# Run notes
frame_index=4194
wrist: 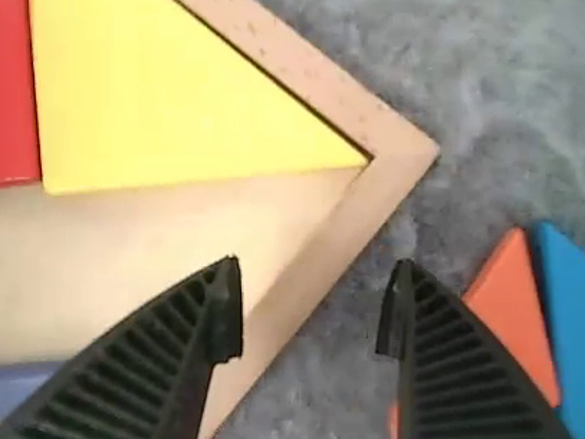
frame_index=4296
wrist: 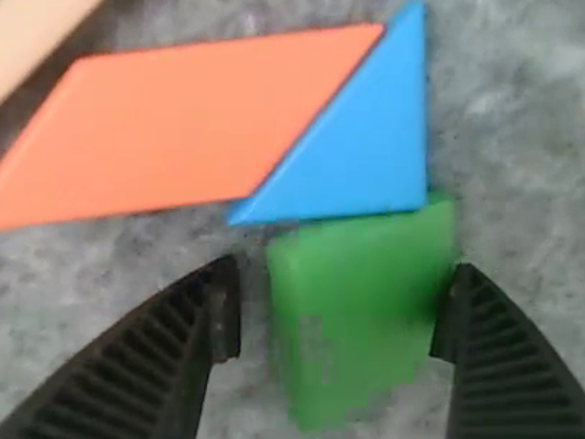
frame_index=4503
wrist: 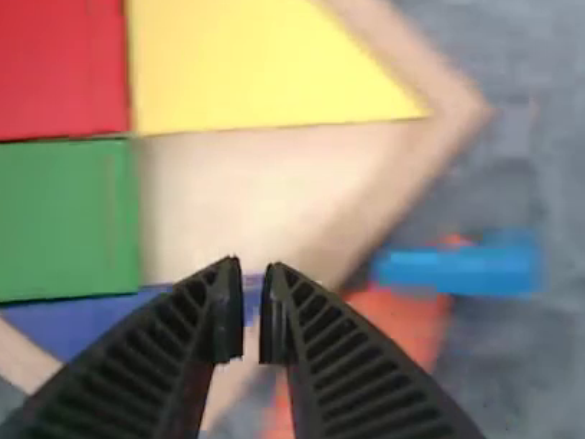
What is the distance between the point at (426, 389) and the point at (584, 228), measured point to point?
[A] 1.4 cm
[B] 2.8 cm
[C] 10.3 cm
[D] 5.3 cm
[C] 10.3 cm

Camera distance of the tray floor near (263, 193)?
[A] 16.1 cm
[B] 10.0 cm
[A] 16.1 cm

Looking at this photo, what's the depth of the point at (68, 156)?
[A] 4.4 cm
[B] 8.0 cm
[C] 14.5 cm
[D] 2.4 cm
[C] 14.5 cm

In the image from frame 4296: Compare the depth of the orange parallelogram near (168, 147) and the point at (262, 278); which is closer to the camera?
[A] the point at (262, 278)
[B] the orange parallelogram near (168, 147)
[B] the orange parallelogram near (168, 147)

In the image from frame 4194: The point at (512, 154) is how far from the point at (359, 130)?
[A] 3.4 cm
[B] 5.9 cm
[A] 3.4 cm

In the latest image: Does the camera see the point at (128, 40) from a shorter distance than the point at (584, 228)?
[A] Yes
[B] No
[A] Yes

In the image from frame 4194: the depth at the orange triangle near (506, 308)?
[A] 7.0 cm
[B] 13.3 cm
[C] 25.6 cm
[B] 13.3 cm

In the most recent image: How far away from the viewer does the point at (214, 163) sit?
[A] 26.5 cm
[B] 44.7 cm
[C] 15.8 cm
[C] 15.8 cm

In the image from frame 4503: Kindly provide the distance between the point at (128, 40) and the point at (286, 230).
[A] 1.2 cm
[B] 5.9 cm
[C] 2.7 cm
[B] 5.9 cm

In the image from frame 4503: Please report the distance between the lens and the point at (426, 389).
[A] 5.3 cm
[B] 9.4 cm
[B] 9.4 cm

